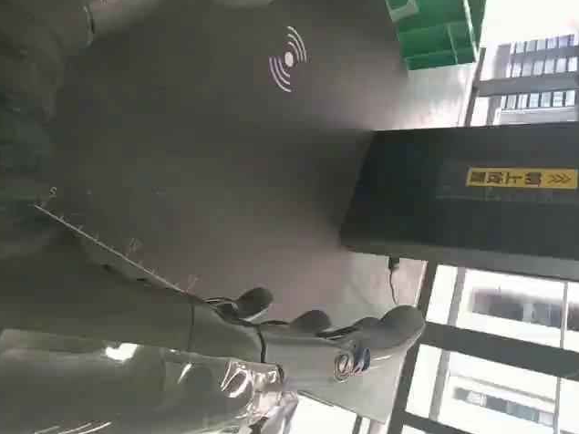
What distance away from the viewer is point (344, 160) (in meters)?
0.402

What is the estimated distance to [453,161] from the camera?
38.0 cm

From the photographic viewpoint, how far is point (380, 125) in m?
0.479

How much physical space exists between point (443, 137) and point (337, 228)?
14.7 cm

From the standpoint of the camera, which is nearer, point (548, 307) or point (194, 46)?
point (194, 46)

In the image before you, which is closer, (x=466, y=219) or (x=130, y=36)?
(x=130, y=36)

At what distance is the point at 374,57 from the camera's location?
0.450m

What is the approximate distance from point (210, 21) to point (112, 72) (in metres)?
0.077

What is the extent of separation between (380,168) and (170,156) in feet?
0.852

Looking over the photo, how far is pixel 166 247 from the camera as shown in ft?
0.737

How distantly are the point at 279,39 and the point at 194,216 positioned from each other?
0.501ft

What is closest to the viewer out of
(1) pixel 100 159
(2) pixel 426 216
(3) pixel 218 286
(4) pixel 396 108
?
(1) pixel 100 159

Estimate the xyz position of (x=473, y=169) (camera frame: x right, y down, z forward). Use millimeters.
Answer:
(177, -46, 366)

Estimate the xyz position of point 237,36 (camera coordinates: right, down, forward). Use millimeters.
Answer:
(-33, -117, 259)

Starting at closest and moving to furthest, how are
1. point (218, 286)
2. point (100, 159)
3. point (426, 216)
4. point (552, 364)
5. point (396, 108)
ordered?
point (100, 159)
point (218, 286)
point (426, 216)
point (396, 108)
point (552, 364)

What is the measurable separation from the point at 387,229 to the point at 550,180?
148 millimetres

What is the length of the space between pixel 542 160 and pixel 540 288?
9.618 ft

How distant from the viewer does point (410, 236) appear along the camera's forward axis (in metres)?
0.364

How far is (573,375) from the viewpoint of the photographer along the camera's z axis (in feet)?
7.705

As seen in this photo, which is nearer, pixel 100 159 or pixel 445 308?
pixel 100 159

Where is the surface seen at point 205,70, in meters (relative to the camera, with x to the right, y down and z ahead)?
(-0.049, -0.087, 0.238)

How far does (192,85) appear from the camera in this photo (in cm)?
23.1

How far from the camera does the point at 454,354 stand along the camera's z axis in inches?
106.62
